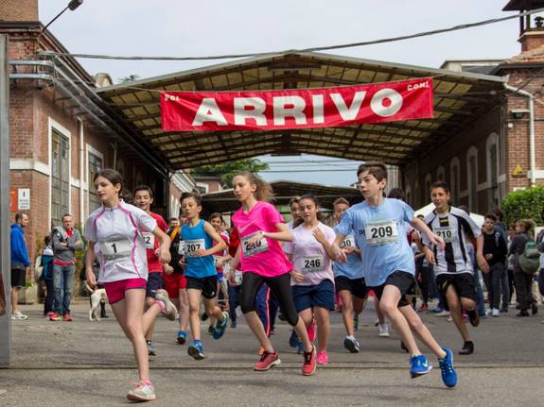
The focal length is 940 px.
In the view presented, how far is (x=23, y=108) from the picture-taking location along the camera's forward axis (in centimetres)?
2226

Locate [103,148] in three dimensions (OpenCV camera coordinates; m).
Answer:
(-5.64, -1.84, 31.35)

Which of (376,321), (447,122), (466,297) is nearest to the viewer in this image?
(466,297)

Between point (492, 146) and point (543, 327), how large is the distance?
16.1 m

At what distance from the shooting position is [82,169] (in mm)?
27761

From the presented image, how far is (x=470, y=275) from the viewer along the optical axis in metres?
10.0

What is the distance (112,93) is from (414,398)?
19.7 metres

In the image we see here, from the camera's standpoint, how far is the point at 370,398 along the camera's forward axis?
693 cm

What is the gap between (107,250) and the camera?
7.29 m

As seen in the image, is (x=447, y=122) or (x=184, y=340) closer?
(x=184, y=340)

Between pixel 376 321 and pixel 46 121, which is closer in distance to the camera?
pixel 376 321

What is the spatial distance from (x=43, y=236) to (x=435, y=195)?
14916 mm

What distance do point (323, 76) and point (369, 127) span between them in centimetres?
720

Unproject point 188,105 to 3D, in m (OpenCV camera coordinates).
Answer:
(-2.08, -2.46, 23.42)

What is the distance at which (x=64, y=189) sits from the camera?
2573 centimetres

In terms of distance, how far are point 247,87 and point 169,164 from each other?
1481 centimetres

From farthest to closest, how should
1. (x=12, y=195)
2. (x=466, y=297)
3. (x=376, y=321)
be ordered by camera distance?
(x=12, y=195) > (x=376, y=321) > (x=466, y=297)

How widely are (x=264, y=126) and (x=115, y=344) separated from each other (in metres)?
13.1

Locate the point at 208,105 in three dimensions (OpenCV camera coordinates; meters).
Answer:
(-1.59, -2.47, 23.49)

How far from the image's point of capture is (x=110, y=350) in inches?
419

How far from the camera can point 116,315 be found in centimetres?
724

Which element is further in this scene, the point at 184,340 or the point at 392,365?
the point at 184,340

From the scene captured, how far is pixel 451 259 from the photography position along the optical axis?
32.8ft
